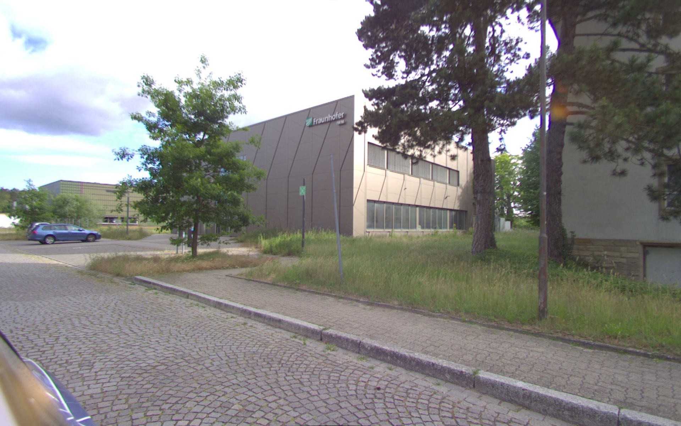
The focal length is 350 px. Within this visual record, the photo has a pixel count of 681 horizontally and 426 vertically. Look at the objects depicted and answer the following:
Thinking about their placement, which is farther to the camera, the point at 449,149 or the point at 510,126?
the point at 449,149

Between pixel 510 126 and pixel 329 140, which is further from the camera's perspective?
pixel 329 140

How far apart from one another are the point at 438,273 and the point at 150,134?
378 inches

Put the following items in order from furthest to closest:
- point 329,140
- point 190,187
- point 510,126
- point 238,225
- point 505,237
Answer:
point 505,237 > point 329,140 > point 238,225 > point 190,187 > point 510,126

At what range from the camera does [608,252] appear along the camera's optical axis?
48.0 feet

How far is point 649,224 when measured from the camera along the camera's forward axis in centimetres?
1389

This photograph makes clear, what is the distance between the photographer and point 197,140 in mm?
12950

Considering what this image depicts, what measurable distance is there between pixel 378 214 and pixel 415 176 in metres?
17.0

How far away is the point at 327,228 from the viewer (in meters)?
25.1

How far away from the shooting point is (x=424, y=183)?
104 feet

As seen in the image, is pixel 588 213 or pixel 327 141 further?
pixel 327 141

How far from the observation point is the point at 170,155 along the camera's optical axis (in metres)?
13.1

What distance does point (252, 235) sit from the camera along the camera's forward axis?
2620 cm

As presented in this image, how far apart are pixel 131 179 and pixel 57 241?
2006 cm

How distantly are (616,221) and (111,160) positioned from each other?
62.7 ft

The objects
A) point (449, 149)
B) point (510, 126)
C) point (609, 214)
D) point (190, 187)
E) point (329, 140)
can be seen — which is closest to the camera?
point (510, 126)

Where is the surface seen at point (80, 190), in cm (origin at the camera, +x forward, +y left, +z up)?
(7993, 5751, 465)

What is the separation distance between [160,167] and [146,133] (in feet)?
3.97

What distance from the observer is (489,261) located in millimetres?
11643

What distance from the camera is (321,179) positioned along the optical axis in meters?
25.9

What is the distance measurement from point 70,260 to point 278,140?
1696cm

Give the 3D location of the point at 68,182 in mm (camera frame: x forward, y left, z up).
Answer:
(78290, 59015, 6267)

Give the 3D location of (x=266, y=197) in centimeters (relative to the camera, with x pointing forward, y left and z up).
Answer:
(2999, 584, 118)
